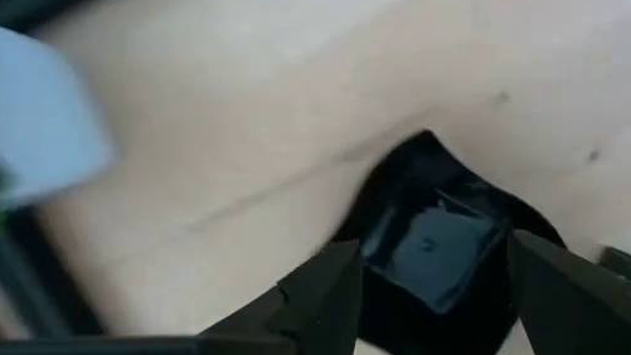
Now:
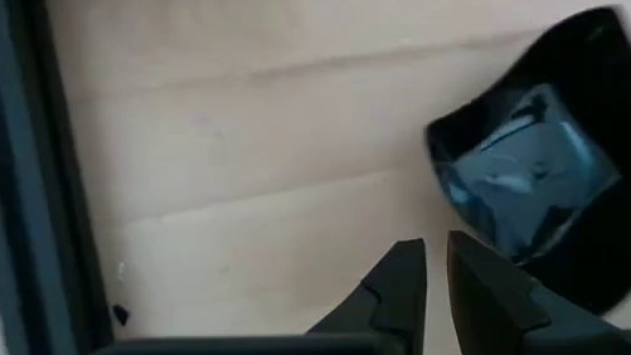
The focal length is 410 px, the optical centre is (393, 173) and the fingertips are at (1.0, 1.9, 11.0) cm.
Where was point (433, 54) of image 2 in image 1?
[312, 176]
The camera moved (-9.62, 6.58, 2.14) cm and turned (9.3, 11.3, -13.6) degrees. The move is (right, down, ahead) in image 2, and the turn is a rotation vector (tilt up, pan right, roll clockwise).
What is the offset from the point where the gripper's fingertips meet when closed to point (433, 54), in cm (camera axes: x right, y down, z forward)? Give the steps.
Same point in image 1: (312, 176)
Lens distortion: small
With the camera's turn undone = (312, 176) rotated by (-9.3, -11.3, 13.6) degrees = (216, 214)
Shift in x = 216 - 433 = -217 px
Pixels from centre = 216 - 393 = -177 px
Depth = (focal length * move right - pixels from centre * move ahead) / shift = (410 * (-9.62) - (-177) * 2.14) / (-217) = (-3944.2 - (-378.78)) / (-217) = -3565.42 / (-217) = 16.4 cm
Right of the camera = (x - centre x) * depth / focal length = (433 - 393) * 16.4 / 410 = 1.6 cm
Down from the camera = (y - centre y) * depth / focal length = (54 - 173) * 16.4 / 410 = -4.8 cm
Offset = (right, down, depth) - fingertips = (1.6, -4.8, 16.4) - (1.0, 1.9, 11.0) = (0.6, -6.7, 5.4) cm
Between the fingers? no
